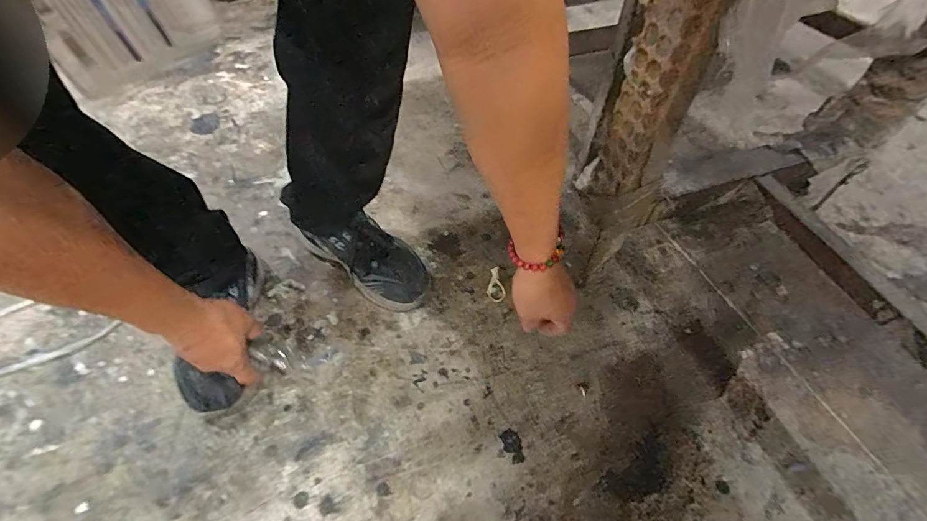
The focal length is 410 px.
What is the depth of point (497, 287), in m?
0.66
